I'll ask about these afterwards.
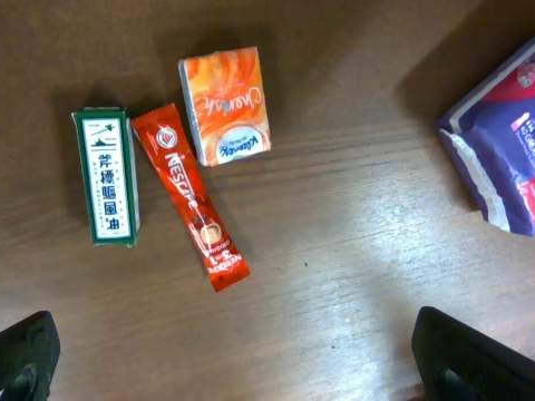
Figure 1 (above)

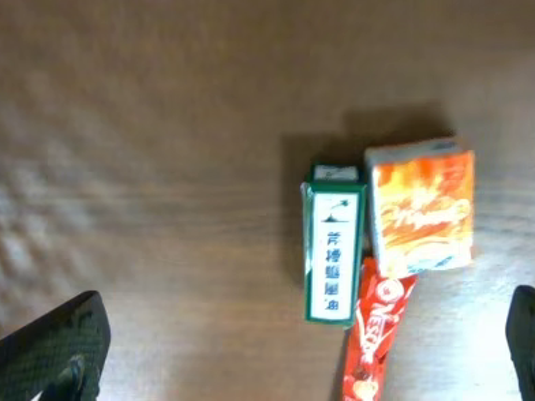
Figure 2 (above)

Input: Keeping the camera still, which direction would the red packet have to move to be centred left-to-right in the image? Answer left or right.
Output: left
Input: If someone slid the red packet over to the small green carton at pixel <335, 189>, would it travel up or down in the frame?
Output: up
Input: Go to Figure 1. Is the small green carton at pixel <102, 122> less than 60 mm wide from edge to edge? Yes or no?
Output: yes
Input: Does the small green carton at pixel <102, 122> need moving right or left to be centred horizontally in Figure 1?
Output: right
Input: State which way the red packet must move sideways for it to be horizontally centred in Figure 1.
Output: right
